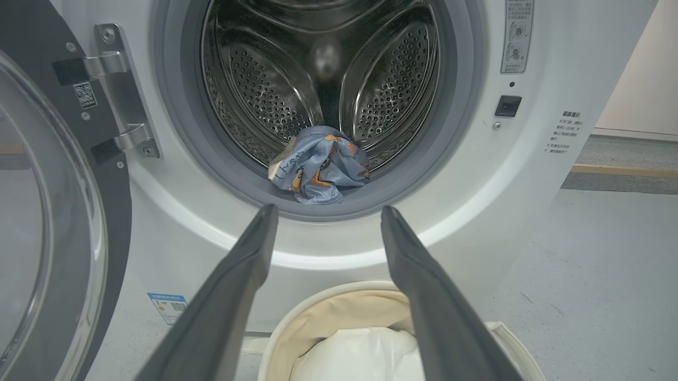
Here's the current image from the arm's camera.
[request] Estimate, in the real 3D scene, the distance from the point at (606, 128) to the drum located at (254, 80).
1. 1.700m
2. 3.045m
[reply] 1
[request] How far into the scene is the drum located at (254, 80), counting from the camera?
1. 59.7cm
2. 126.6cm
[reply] 1
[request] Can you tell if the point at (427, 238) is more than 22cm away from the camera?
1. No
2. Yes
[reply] 2
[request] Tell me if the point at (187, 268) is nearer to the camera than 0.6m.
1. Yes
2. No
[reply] 1
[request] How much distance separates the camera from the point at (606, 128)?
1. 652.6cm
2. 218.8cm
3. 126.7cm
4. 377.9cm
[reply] 3
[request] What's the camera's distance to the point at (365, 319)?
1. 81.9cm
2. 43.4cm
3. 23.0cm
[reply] 2
